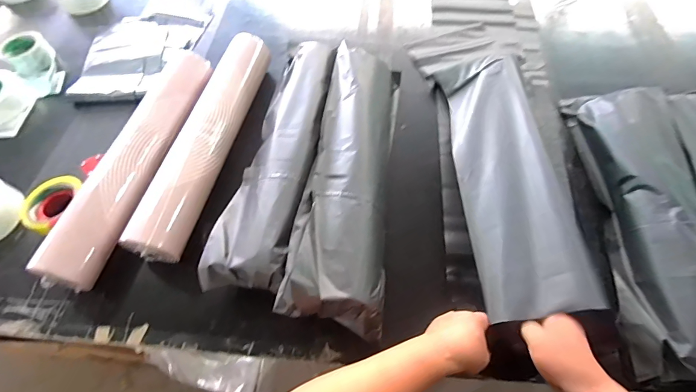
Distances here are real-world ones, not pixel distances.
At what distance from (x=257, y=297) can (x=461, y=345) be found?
321mm

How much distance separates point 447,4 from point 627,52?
1.533 feet

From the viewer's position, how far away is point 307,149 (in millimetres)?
606

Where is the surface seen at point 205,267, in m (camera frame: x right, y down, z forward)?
(-0.209, 0.105, 0.524)

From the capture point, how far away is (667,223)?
53.5 cm

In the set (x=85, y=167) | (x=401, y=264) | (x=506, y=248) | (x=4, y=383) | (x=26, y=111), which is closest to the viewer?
(x=506, y=248)

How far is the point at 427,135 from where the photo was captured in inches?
28.61

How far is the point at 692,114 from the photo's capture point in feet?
2.10

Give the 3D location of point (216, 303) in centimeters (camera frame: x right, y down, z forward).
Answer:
(-21.1, 17.2, 57.3)

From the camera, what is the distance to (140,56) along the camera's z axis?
893mm

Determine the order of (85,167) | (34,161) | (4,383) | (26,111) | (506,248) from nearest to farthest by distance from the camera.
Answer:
(506,248) → (85,167) → (34,161) → (26,111) → (4,383)

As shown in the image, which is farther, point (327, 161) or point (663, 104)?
point (663, 104)

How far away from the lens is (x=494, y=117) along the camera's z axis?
25.01 inches

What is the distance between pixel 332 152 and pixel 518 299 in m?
0.35

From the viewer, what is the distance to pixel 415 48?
0.86 m

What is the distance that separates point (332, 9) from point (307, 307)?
84.3cm

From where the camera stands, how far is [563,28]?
101.1cm

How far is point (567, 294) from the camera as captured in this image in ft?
1.45

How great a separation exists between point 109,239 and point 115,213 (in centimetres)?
4.5

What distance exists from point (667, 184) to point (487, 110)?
11.80 inches

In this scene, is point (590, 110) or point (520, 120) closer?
point (520, 120)

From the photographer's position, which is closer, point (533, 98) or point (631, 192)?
point (631, 192)

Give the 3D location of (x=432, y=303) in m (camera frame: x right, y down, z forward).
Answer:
(0.132, 0.168, 0.560)
